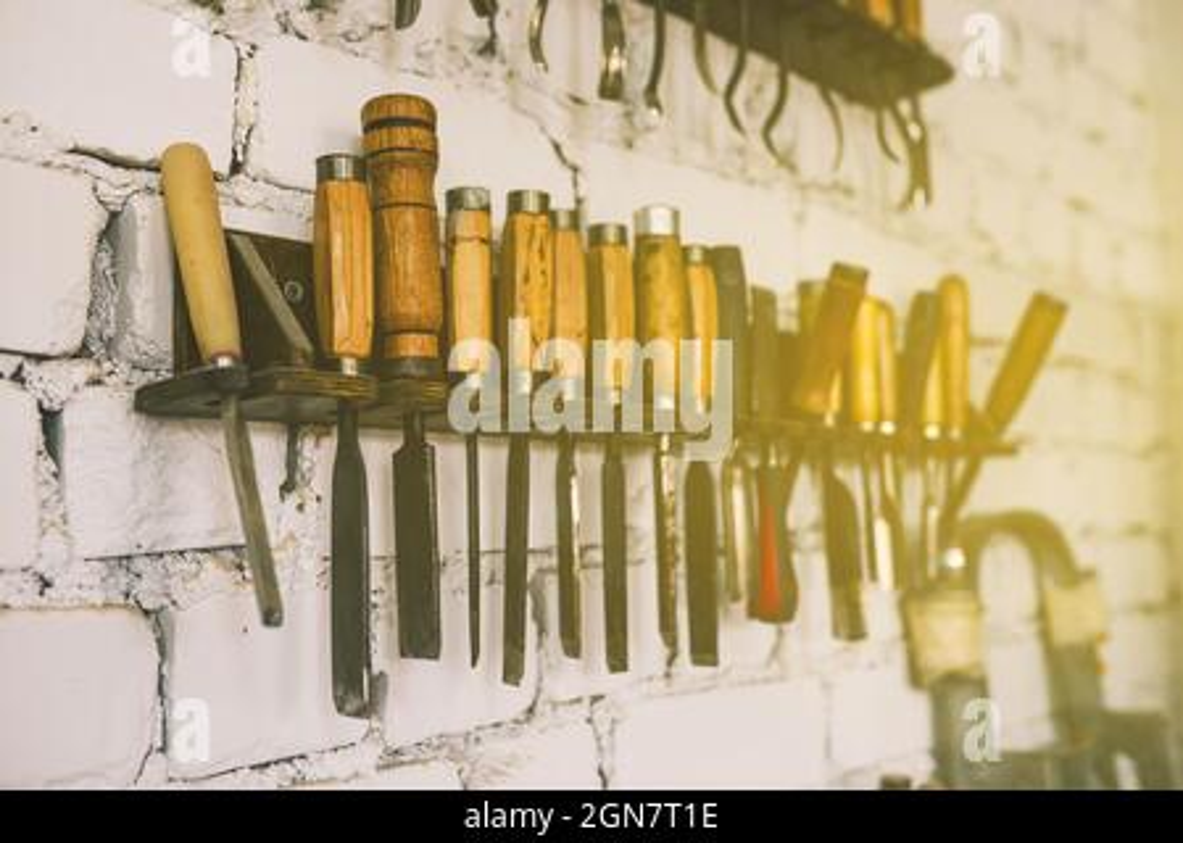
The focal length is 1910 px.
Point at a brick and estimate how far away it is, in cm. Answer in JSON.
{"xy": [154, 478], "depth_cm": 104.4}
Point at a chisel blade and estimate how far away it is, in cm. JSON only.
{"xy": [349, 572], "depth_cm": 103.5}
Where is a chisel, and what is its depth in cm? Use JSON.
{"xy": [409, 338], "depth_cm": 105.1}
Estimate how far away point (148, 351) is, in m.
1.046
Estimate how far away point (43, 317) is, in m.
1.014
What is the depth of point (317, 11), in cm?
115.5
